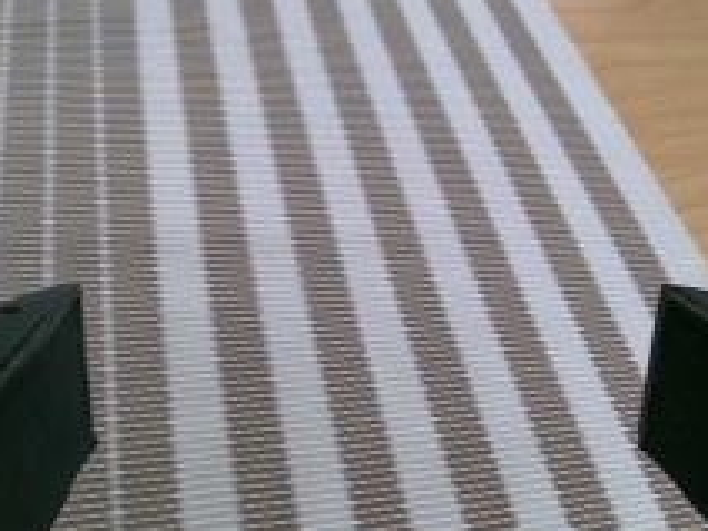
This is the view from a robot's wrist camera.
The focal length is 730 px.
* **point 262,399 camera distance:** 15.5 centimetres
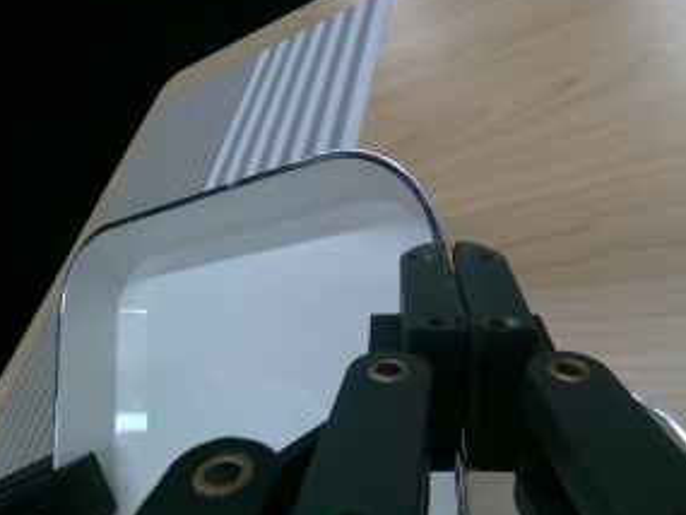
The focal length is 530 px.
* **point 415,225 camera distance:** 15.6 centimetres
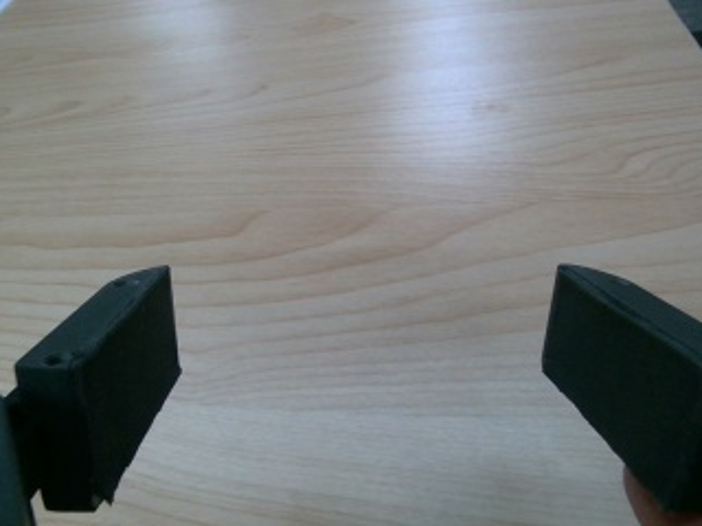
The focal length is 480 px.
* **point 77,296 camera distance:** 18.7 centimetres
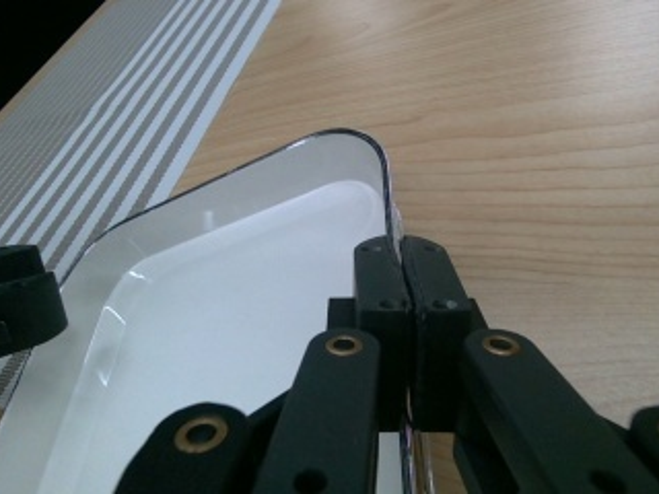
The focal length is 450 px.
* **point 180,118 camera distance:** 30.2 centimetres
